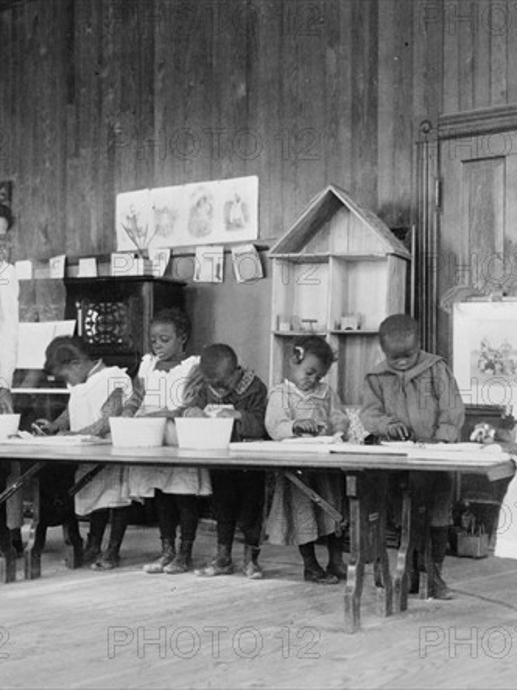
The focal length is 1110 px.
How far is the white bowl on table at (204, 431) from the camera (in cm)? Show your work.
Opposite edges: (176, 434), (232, 434)
Physical span: about 22.6 cm
Span in pixels = 232 - 176 = 56 px
Distance = focal length * physical span / span in pixels = 1110 * 22.6 / 56 = 448.0 cm
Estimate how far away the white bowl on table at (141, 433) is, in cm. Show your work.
Opposite edges: (109, 433), (165, 433)
Physical span: about 23.1 cm
Span in pixels = 165 - 109 = 56 px
Distance = focal length * physical span / span in pixels = 1110 * 23.1 / 56 = 457.9 cm
